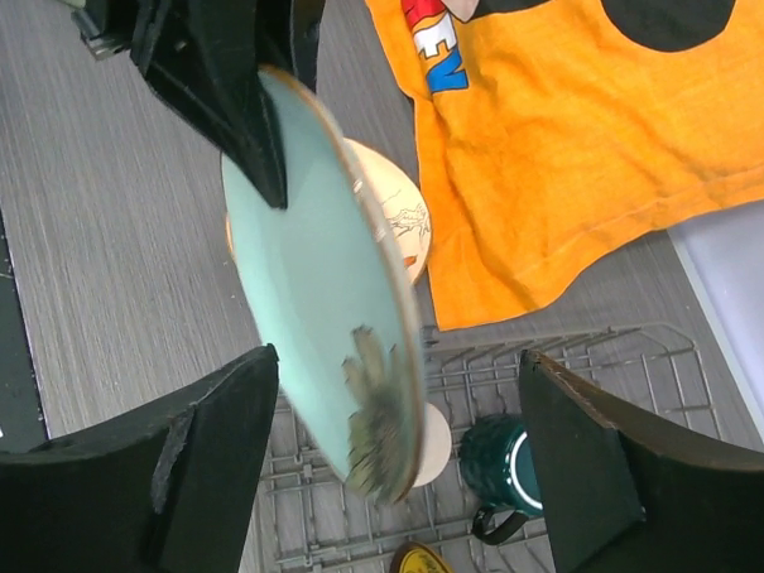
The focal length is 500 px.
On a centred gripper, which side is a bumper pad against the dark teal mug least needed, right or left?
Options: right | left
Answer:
left
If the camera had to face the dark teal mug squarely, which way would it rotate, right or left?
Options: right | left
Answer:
right
